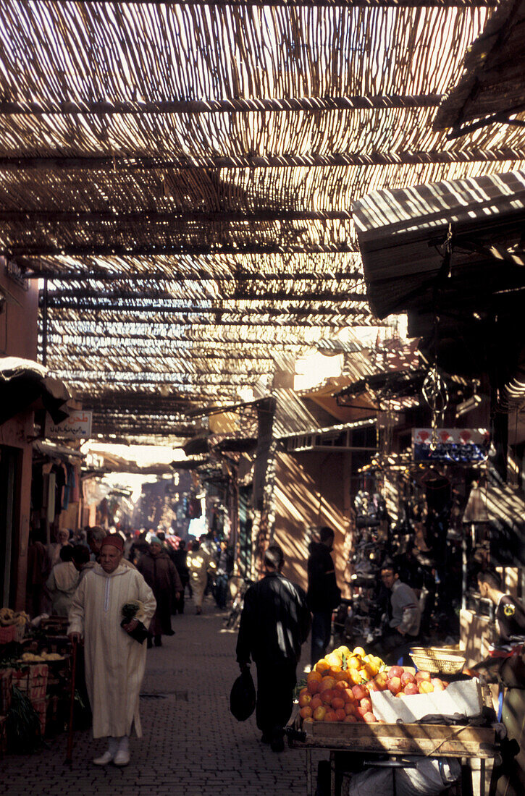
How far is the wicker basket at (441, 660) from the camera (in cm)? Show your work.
Endpoints: (411, 659), (466, 660)
Physical size ≈ 34.6 cm
Apparent size = √((466 − 411)² + (660 − 659)²) = 55 px
Focal length ≈ 920 px
Depth = focal length × physical size ÷ apparent size = 920 × 34.6 ÷ 55 = 578.8 cm
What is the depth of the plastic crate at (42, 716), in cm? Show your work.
Endpoints: (33, 700), (44, 736)
Physical size ≈ 33.6 cm
Apparent size = √((44 − 33)² + (736 − 700)²) = 38 px
Depth = focal length × physical size ÷ apparent size = 920 × 33.6 ÷ 38 = 813.5 cm
